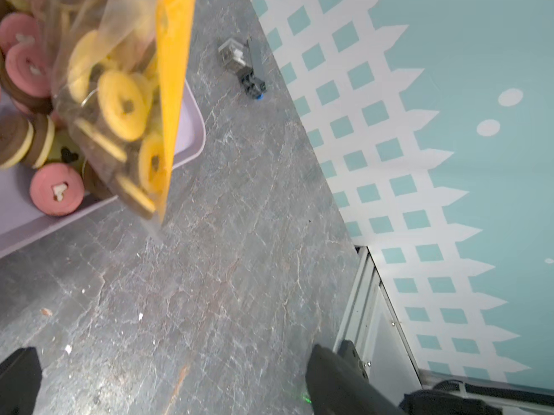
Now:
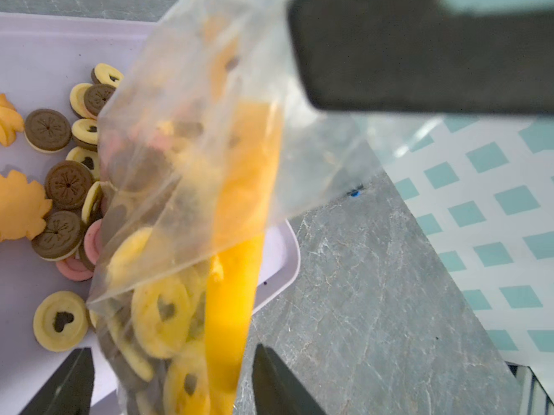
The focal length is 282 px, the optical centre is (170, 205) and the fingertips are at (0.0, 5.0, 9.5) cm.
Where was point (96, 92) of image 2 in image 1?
out of view
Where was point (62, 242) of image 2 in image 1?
out of view
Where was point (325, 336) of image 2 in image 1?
[224, 209]
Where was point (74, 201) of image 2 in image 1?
out of view
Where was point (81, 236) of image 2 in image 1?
out of view
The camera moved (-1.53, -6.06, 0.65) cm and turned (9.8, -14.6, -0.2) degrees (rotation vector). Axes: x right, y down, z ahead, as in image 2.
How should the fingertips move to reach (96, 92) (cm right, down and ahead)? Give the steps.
Match in image 1: out of view, so can't triangulate
Depth ≈ 22.1 cm
Right of the camera ≈ -5.8 cm
Down from the camera ≈ -8.3 cm
Offset = (right, down, depth) - fingertips = (-5.8, -8.3, 22.1) - (0.0, 5.0, 9.5) = (-5.8, -13.3, 12.6) cm
Would closing now pinch that exact spot? no
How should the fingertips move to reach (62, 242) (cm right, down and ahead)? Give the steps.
Match in image 1: out of view, so can't triangulate
Depth ≈ 16.9 cm
Right of the camera = (x - centre x) · depth / focal length = (62 - 170) · 16.9 / 282 = -6.5 cm
Down from the camera = (y - centre y) · depth / focal length = (242 - 205) · 16.9 / 282 = 2.2 cm
Offset = (right, down, depth) - fingertips = (-6.5, 2.2, 16.9) - (0.0, 5.0, 9.5) = (-6.5, -2.8, 7.4) cm
Would closing now pinch that exact spot? no
